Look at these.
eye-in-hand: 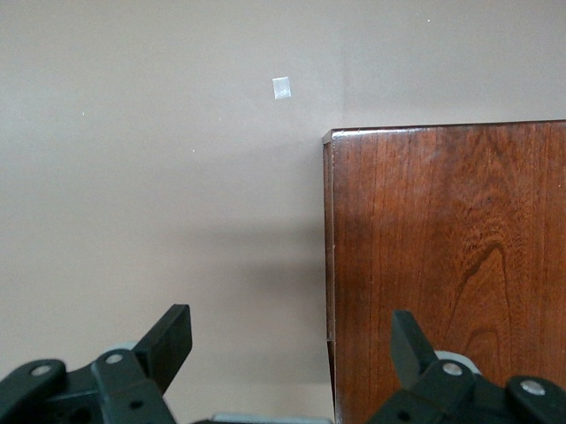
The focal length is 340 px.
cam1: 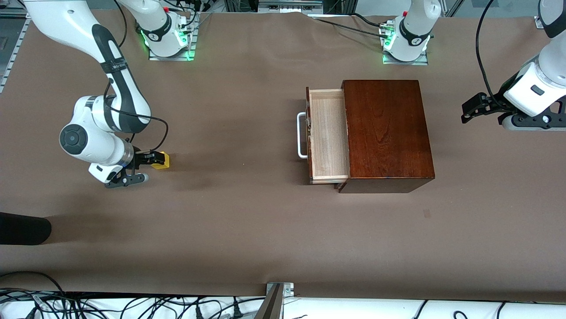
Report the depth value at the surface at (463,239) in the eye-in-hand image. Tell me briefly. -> 32.8 cm from the camera.
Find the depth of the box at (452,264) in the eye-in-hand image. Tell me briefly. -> Roughly 33.3 cm from the viewpoint.
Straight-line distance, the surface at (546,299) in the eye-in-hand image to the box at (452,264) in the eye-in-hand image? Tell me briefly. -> Around 10.1 cm, point to point.
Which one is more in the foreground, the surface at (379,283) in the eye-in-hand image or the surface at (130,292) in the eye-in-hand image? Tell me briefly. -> The surface at (379,283) in the eye-in-hand image.
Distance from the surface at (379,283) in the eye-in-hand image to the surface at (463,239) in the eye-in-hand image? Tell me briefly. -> Approximately 9.0 cm.
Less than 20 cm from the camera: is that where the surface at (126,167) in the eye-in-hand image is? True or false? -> False.
